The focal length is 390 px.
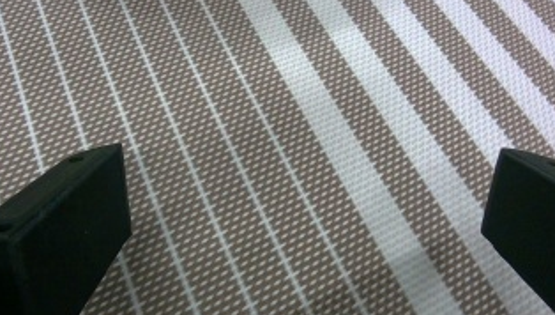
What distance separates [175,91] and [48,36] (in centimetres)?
4.7

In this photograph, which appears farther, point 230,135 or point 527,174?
point 230,135

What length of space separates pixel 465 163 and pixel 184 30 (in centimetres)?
10.0

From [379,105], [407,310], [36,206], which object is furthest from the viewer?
[379,105]

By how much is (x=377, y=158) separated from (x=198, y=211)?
55mm

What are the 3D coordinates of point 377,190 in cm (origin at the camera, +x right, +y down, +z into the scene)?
(2.9, 0.9, 11.2)

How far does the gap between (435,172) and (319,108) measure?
0.040 meters

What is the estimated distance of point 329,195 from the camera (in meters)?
0.110

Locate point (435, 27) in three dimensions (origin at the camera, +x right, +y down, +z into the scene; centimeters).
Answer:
(5.7, -4.7, 13.8)

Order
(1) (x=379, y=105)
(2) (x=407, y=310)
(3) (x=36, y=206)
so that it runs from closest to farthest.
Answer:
(3) (x=36, y=206)
(2) (x=407, y=310)
(1) (x=379, y=105)

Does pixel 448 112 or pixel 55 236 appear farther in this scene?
pixel 448 112

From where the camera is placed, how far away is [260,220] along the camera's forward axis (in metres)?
0.106

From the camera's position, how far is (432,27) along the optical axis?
0.453 feet

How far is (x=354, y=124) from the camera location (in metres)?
0.120

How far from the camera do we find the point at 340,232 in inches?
4.19

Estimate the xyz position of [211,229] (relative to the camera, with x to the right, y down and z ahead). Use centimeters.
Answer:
(-1.8, 1.9, 10.4)

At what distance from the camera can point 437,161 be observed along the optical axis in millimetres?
117

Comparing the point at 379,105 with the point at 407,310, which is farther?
the point at 379,105

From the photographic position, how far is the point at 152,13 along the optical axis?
130 millimetres

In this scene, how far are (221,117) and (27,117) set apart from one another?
57 millimetres

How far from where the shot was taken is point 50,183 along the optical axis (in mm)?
69

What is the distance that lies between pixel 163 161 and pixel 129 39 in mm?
46

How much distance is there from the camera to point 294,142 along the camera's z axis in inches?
4.55
